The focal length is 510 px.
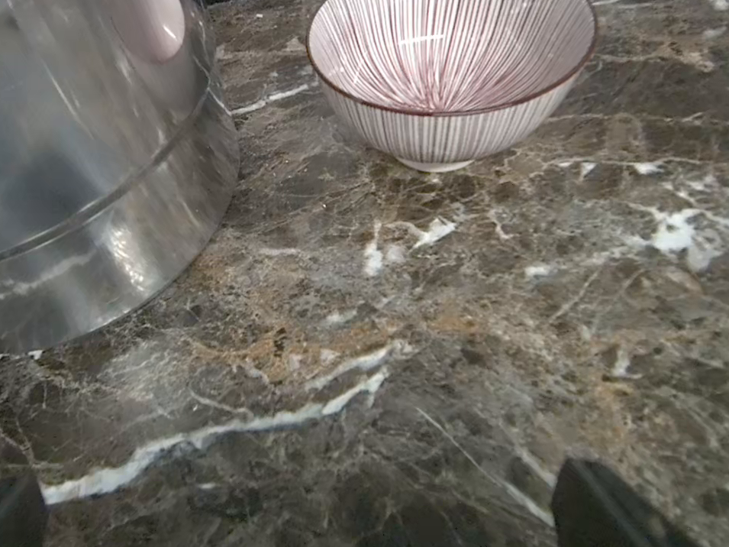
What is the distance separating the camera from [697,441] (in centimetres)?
18.0

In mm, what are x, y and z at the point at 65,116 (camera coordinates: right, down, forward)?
(-92, -45, 142)

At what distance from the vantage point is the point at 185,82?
0.607 feet

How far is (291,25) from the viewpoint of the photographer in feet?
1.10

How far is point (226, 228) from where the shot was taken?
0.24m

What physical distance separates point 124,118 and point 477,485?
15.9 centimetres

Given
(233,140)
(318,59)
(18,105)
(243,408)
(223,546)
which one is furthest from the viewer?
(233,140)

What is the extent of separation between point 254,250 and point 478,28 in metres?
0.15

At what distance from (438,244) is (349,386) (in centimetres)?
7.0

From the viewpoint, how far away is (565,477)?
104 millimetres

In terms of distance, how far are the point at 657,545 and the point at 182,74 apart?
18.2 cm

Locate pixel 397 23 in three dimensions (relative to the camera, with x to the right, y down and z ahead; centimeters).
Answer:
(1.5, -11.8, 25.0)

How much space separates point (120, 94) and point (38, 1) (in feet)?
0.13

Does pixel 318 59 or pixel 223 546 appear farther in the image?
pixel 318 59

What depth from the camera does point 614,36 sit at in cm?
29.9

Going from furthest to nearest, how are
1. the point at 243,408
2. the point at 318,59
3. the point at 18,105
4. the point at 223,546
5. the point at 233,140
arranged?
1. the point at 233,140
2. the point at 318,59
3. the point at 243,408
4. the point at 223,546
5. the point at 18,105

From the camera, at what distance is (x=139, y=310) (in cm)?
21.5

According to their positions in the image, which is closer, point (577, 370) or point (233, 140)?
point (577, 370)

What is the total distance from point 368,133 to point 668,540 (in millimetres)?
153

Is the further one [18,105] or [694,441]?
[694,441]

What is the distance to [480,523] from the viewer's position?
169mm

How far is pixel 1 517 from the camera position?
81mm

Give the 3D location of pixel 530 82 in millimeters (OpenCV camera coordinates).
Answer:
(73, -82, 238)
